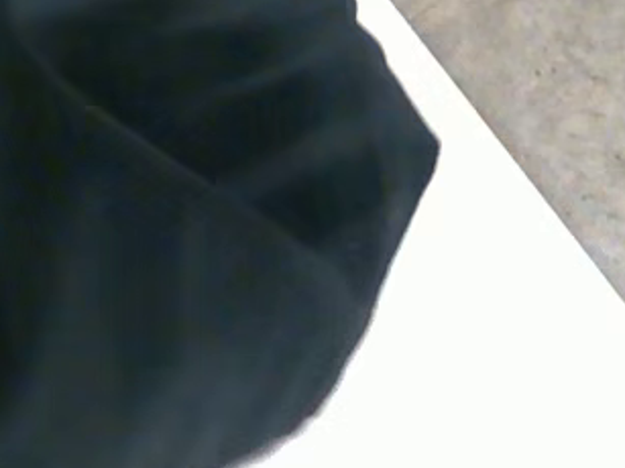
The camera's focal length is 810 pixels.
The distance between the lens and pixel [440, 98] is 0.625 m.
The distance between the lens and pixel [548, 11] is 0.647 m.
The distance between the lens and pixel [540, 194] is 0.668 m.
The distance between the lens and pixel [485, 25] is 0.672 m.
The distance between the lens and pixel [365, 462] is 0.282 m.
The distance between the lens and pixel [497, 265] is 0.488 m.
